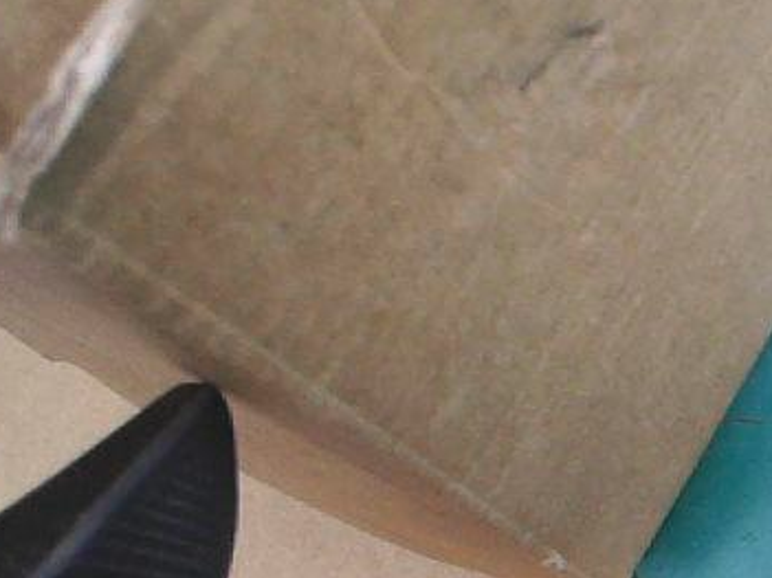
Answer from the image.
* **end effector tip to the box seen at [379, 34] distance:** 53 millimetres
